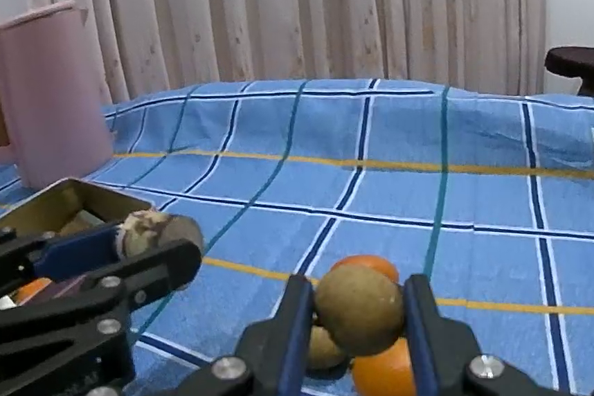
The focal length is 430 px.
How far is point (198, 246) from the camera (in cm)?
17.5
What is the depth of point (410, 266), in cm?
26.4
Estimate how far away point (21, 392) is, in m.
0.07
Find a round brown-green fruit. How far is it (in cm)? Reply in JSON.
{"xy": [360, 309], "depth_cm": 10.9}
